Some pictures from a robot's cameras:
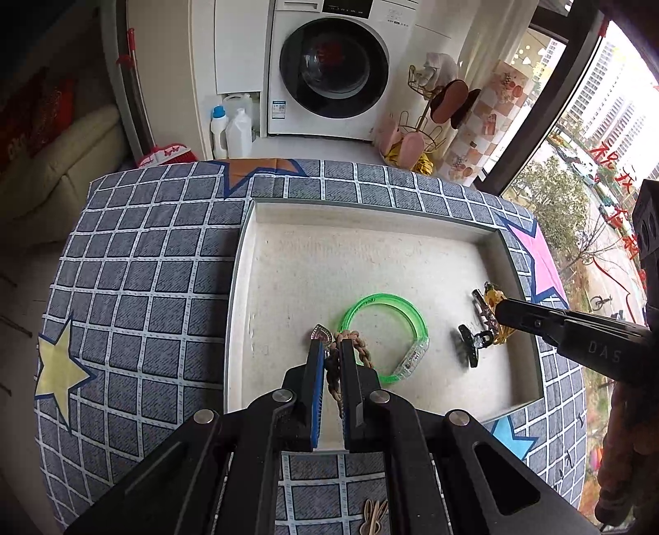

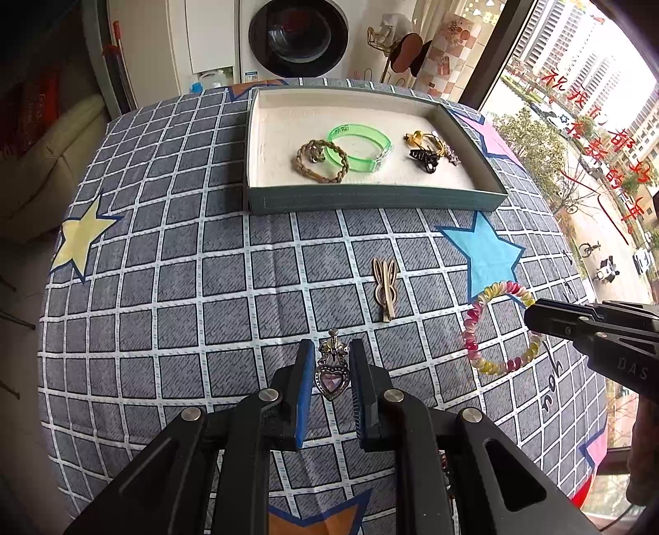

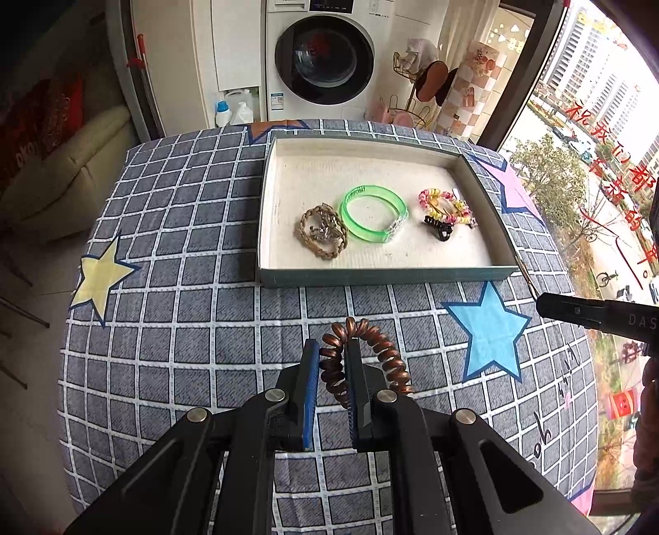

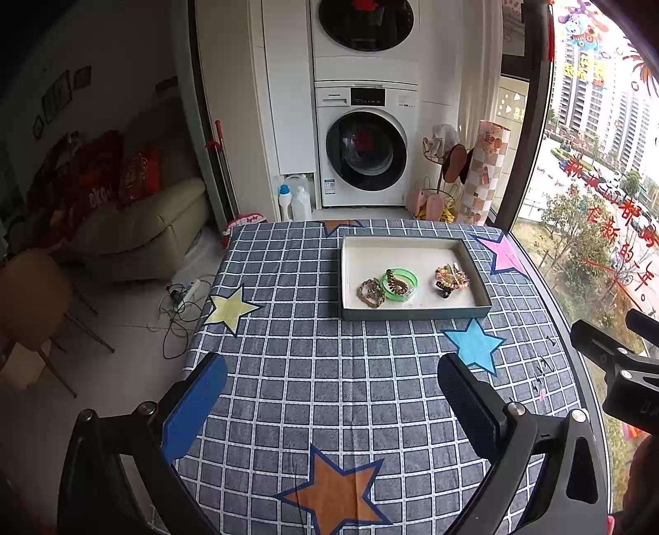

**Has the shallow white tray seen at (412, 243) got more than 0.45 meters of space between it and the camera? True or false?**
true

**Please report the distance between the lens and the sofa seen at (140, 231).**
about 0.928 meters

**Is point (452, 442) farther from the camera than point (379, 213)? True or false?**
false

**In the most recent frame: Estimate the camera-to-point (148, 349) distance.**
about 1.004 meters

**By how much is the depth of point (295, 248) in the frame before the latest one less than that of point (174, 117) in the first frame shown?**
0.441 meters

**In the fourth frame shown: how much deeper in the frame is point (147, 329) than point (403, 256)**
about 0.520 meters

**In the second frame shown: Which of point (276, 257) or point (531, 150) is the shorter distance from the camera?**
point (276, 257)

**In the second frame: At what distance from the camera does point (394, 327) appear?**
about 0.194 meters

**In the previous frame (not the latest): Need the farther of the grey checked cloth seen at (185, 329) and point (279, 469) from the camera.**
the grey checked cloth seen at (185, 329)

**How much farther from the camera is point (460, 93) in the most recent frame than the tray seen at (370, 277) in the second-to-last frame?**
0.826 meters

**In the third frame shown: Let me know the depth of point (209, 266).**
about 0.240 meters

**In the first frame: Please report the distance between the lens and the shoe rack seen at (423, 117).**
about 1.034 meters

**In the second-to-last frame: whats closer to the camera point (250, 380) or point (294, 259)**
point (250, 380)

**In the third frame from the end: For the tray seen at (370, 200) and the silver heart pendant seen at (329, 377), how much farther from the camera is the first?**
about 0.107 meters

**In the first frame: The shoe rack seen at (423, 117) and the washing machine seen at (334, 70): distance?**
about 0.517 meters

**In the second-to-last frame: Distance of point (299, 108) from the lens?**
about 1.157 meters

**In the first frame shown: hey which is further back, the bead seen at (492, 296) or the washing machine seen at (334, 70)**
the washing machine

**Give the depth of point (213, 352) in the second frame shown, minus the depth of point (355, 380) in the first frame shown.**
0.081 meters

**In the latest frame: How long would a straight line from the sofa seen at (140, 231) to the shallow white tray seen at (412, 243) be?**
about 1.152 meters

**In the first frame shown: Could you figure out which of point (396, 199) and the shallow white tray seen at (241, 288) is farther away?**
point (396, 199)

